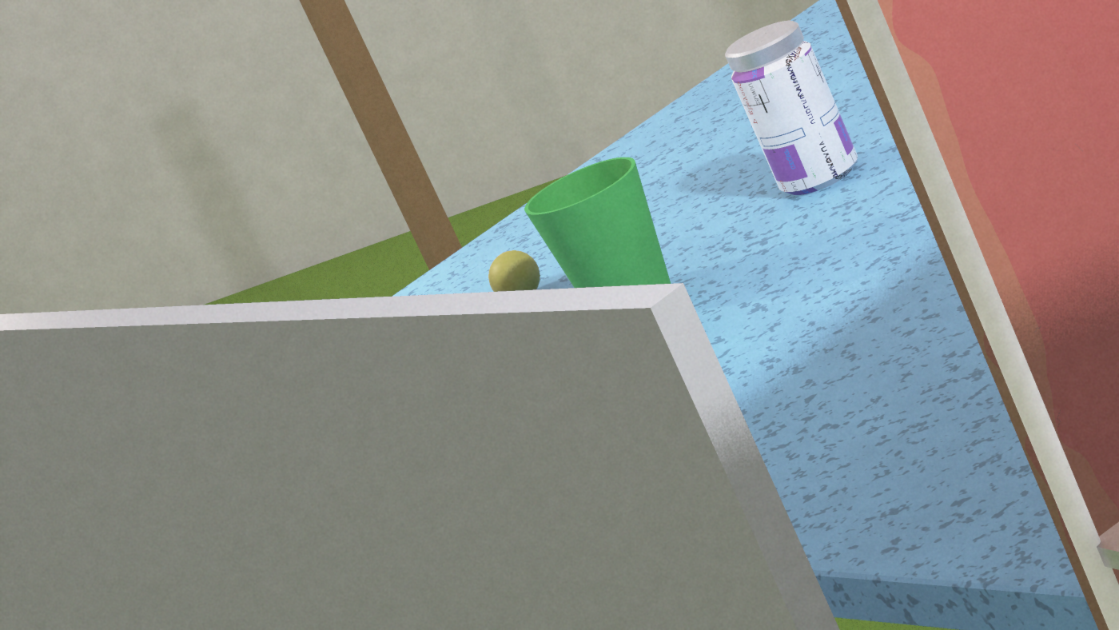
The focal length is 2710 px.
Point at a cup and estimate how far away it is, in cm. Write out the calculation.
Position in the image: (600, 226)
Opposite edges: (548, 247), (650, 217)
Apparent size = √((650 - 548)² + (247 - 217)²) = 106 px
Actual size ≈ 7.6 cm
Distance from the camera = focal length × actual size / apparent size = 2710 × 7.6 / 106 = 194.3 cm
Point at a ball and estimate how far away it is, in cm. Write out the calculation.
Position in the image: (514, 272)
Opposite edges: (489, 271), (538, 269)
Apparent size = √((538 - 489)² + (271 - 269)²) = 49 px
Actual size ≈ 3.8 cm
Distance from the camera = focal length × actual size / apparent size = 2710 × 3.8 / 49 = 210.2 cm
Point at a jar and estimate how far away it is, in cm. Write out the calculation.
Position in the image: (790, 108)
Opposite edges: (757, 30), (824, 187)
Apparent size = √((824 - 757)² + (187 - 30)²) = 171 px
Actual size ≈ 12.7 cm
Distance from the camera = focal length × actual size / apparent size = 2710 × 12.7 / 171 = 201.3 cm
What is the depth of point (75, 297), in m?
5.295
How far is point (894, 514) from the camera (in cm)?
145.0
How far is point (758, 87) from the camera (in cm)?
199.8
